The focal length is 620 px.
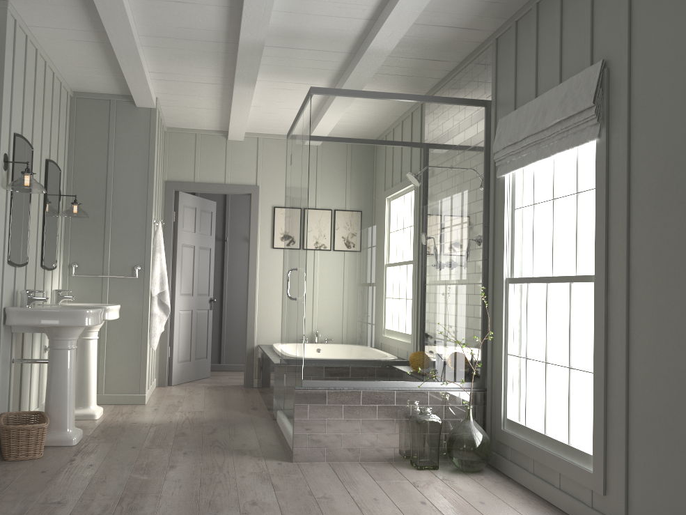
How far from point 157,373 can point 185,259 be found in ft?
4.17

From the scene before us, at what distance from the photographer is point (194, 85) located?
5.19 meters

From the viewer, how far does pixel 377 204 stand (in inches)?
157

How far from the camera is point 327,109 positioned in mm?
3961

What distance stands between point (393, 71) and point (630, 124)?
7.80 ft

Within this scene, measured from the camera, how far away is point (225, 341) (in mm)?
7842

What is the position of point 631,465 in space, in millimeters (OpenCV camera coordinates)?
(1216, 883, 2696)

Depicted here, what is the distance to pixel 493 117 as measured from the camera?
409 cm

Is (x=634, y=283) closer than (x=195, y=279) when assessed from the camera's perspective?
Yes

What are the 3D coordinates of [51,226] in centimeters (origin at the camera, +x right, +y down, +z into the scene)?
(-234, -25, 480)

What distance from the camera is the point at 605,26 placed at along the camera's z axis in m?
3.00

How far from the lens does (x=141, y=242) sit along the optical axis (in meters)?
5.45

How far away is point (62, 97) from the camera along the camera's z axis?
5.02 meters

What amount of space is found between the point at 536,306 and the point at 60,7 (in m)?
3.39

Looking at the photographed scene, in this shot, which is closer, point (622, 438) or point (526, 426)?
point (622, 438)

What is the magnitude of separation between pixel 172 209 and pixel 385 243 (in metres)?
3.29

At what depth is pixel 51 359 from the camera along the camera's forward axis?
3941 mm

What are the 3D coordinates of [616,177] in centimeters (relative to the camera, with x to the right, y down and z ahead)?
(123, -36, 287)

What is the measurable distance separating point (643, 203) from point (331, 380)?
204 centimetres

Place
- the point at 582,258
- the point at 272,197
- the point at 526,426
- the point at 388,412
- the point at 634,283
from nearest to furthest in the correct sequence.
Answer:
the point at 634,283
the point at 582,258
the point at 526,426
the point at 388,412
the point at 272,197

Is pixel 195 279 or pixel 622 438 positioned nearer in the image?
pixel 622 438

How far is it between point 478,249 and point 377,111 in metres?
1.12

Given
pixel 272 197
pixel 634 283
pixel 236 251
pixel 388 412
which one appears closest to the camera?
pixel 634 283
